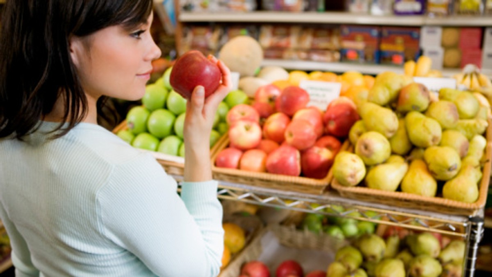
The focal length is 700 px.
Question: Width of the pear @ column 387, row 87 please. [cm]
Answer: 6.7 centimeters

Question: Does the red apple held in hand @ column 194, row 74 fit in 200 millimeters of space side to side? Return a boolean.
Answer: True

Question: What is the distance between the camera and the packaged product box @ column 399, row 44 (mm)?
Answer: 2668 millimeters

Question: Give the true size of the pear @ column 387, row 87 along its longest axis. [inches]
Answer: 3.7 inches

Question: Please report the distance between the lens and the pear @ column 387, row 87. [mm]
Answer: 1513 millimeters

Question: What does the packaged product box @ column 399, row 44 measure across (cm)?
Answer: 16.9 centimeters

